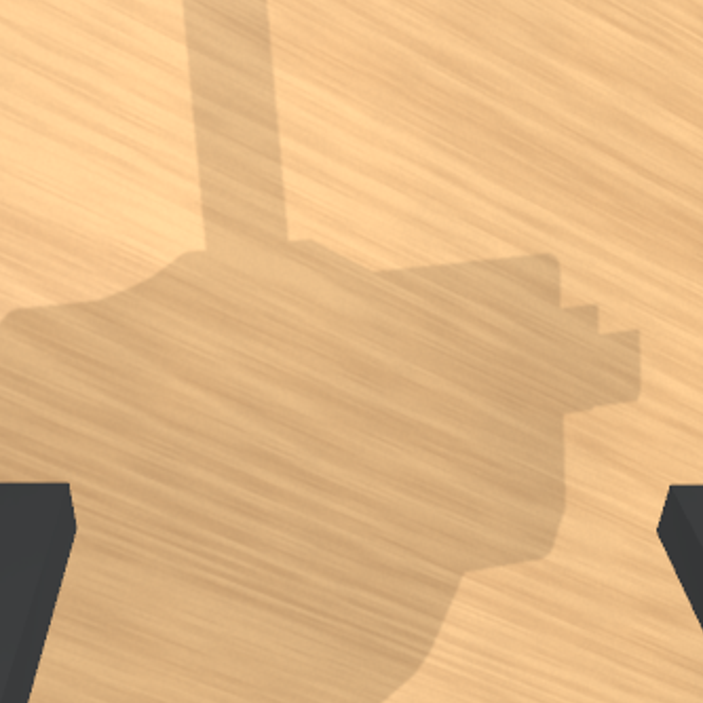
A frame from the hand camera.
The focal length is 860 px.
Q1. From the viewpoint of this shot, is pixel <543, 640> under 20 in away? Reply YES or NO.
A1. YES

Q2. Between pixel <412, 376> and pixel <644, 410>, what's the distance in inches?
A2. 1.9

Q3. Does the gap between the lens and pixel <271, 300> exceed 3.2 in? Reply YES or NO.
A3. YES

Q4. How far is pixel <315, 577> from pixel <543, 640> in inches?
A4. 1.9

